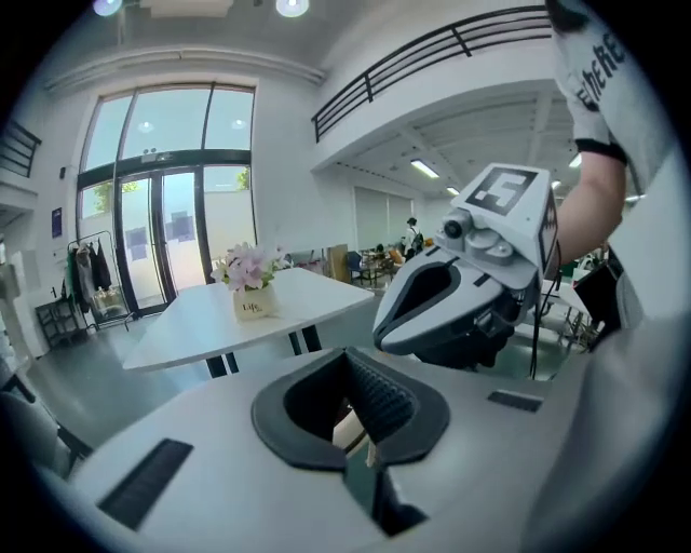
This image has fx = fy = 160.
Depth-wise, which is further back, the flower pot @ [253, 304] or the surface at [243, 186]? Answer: the surface at [243, 186]
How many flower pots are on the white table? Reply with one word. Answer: One
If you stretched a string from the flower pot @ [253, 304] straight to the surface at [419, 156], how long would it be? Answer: 3.87 m
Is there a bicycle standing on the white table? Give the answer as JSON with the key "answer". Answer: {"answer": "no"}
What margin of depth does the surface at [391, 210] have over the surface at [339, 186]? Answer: 1.38 m
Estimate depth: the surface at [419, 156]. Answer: 2.77 m
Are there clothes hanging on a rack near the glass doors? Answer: Yes, some clothes are hanging on a rack near the doors.
